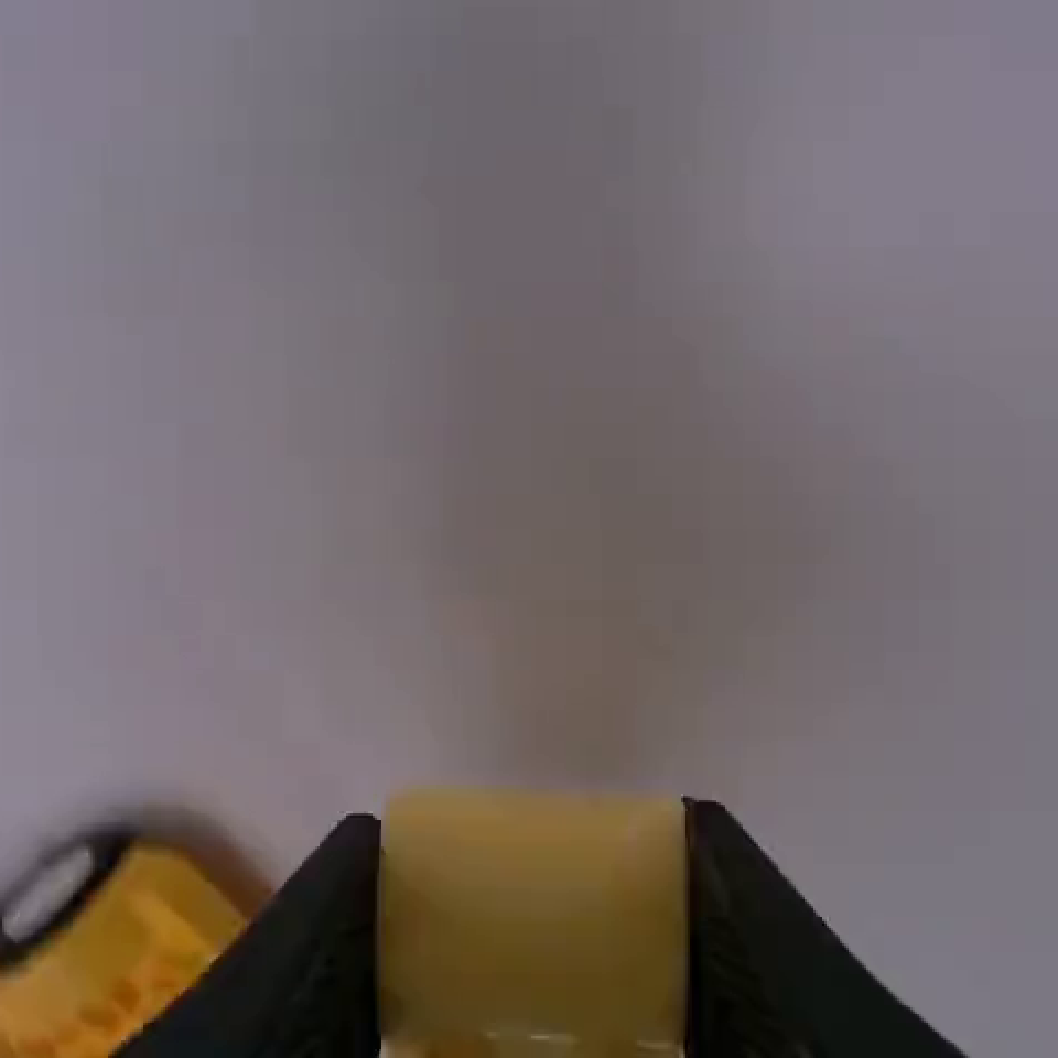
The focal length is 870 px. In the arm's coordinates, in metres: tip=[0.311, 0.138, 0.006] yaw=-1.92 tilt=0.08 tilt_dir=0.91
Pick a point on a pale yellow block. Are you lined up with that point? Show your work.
Pale yellow block: pixel (534, 909)
Where the gripper would land: (540, 856)
Error right in the picture ≈ 0.000 m
Error up in the picture ≈ 0.005 m, after correcting for the viewing angle (in raw pixels, the point is below the landing spot)
Picture right, in the arm's axes = (cos(yaw), sin(yaw)) = (cos(-1.92), sin(-1.92)) = (-0.342, -0.940)
Picture up, in the arm's axes = (-sin(yaw), cos(yaw)) = (0.940, -0.342)
Move = error right × picture right + error up × picture up = 0.000 × (-0.342, -0.940) + 0.005 × (0.940, -0.342) = (0.005, -0.002) m
Goal = tip + move = (0.311, 0.138) + (0.005, -0.002) = (0.316, 0.136) m
Distance to move = √(0.005² + (-0.002)²) = 0.005 m
Lined up (within 0.02 m)? 0.005 < 0.02, so yes
